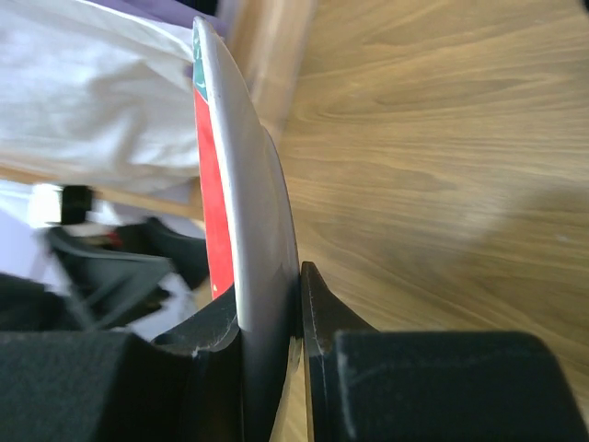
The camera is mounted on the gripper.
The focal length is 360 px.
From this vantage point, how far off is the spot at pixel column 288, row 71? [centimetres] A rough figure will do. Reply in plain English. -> Relative to the camera, the spot at pixel column 288, row 71 sits at a depth of 55cm.
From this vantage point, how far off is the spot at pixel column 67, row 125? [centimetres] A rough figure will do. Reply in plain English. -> Relative to the camera, the spot at pixel column 67, row 125 sits at a depth of 46cm.
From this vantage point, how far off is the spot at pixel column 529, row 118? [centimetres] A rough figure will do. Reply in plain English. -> Relative to the camera, the spot at pixel column 529, row 118 sits at a depth of 24cm.
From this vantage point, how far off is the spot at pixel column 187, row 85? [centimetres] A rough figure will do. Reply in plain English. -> Relative to the camera, the spot at pixel column 187, row 85 sits at a depth of 44cm.
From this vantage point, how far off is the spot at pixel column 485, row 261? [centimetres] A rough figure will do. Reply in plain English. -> Relative to the camera, the spot at pixel column 485, row 261 sits at a depth of 25cm.
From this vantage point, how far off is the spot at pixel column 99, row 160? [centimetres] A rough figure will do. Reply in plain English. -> Relative to the camera, the spot at pixel column 99, row 160 sits at a depth of 53cm.
